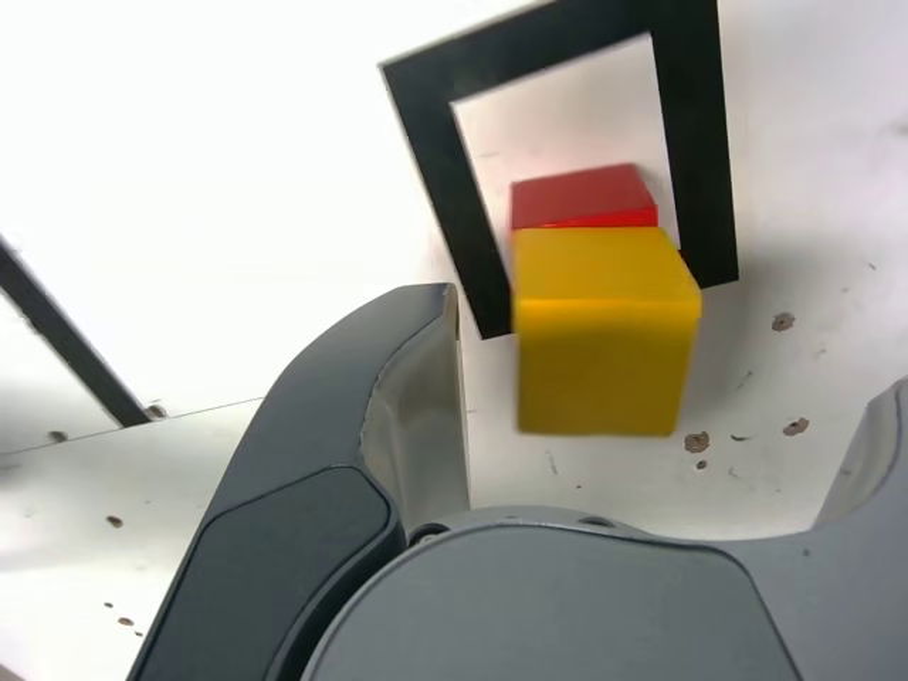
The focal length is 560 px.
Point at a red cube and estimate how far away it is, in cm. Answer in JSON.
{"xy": [582, 197], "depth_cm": 16.4}
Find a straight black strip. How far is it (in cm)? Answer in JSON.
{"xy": [57, 334], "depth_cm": 24.4}
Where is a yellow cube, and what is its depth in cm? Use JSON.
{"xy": [603, 334], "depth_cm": 12.0}
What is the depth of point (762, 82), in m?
0.163
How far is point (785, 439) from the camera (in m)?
0.237
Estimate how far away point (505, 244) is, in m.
0.200
